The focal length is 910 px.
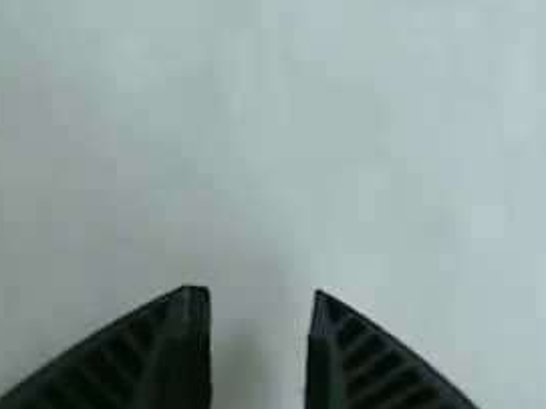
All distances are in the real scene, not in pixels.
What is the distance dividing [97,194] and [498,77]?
0.222ft

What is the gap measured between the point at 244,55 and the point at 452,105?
0.114 feet

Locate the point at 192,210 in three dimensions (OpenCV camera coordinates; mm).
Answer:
(-13, 1, 147)

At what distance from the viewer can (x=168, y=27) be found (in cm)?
14.7

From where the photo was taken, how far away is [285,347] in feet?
0.482

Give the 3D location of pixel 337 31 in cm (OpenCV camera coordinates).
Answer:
(1.1, -2.8, 14.8)

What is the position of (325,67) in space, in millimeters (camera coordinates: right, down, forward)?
(9, -22, 148)

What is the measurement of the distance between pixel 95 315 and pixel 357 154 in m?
0.049

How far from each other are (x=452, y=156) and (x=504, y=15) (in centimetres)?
2.5

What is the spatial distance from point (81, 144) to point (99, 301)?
26 millimetres

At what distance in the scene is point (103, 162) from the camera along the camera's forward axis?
0.480ft

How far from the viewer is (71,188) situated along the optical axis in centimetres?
14.6

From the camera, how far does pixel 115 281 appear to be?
0.479ft

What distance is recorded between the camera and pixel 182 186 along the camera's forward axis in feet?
0.482

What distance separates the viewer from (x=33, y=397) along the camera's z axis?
0.106 metres

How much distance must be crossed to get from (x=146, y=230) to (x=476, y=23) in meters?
0.063

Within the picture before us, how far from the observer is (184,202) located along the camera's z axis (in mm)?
147

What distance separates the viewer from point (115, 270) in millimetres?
146
